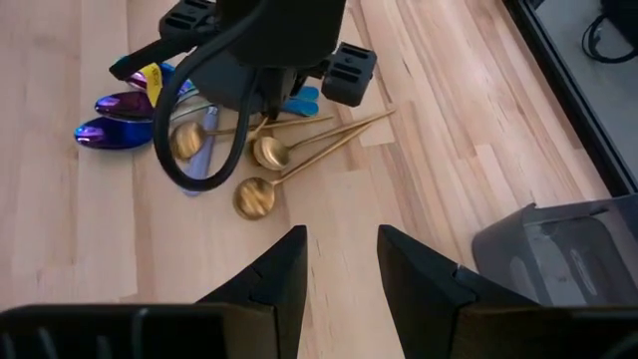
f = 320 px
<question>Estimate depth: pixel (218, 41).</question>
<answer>14.6 cm</answer>
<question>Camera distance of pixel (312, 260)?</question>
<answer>30.0 cm</answer>
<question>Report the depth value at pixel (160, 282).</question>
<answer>27.1 cm</answer>
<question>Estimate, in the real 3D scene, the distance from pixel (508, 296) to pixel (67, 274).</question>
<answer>31.8 cm</answer>
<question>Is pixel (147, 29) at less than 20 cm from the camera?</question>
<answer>no</answer>
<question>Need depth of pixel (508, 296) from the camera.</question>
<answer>6.2 cm</answer>
